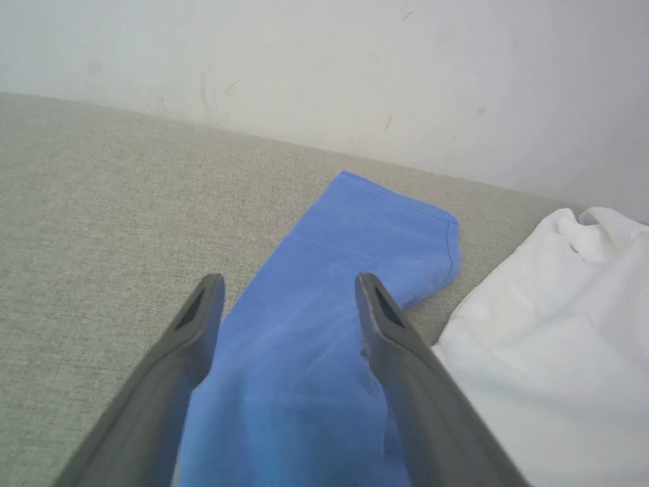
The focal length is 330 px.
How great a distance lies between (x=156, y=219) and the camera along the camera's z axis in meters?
0.195

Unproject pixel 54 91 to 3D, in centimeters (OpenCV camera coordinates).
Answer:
(-38.2, -21.5, 43.0)

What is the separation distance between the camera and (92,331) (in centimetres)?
13.7

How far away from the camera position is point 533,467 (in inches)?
5.69

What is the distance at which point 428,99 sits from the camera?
18.64 inches

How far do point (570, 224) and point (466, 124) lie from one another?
0.259 meters

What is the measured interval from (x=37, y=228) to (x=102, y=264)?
1.91 inches

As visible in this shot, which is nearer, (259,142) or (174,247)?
(174,247)

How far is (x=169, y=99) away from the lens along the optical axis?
451 millimetres

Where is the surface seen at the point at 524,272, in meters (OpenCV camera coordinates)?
(0.138, 0.020, 0.239)

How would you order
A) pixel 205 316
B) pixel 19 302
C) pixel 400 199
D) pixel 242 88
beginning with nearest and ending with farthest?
pixel 205 316 < pixel 19 302 < pixel 400 199 < pixel 242 88

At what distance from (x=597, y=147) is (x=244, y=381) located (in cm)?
65.4

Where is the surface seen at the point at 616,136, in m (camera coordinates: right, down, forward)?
(0.457, -0.167, 0.529)

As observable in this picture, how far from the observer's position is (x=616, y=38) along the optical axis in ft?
1.394

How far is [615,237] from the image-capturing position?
27.6cm

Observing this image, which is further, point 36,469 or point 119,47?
point 119,47

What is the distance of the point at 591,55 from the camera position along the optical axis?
17.31 inches

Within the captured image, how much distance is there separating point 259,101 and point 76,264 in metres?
0.373

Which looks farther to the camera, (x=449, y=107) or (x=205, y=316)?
(x=449, y=107)

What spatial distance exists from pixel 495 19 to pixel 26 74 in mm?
620

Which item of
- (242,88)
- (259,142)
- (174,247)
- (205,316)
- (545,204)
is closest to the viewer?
(205,316)

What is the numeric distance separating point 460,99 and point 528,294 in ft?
1.161

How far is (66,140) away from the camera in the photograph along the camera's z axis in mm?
242
